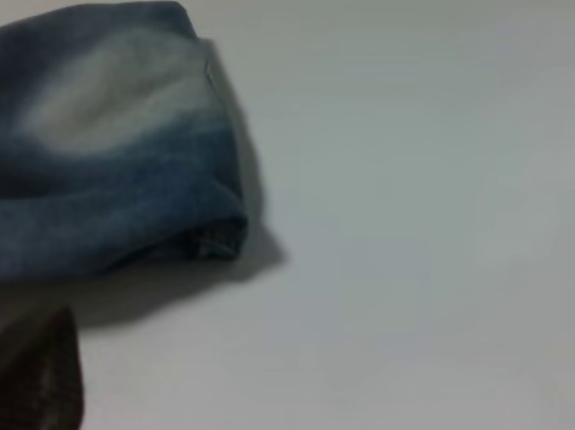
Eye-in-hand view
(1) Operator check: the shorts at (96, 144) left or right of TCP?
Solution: left
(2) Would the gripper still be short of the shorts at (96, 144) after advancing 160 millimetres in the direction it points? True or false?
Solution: true
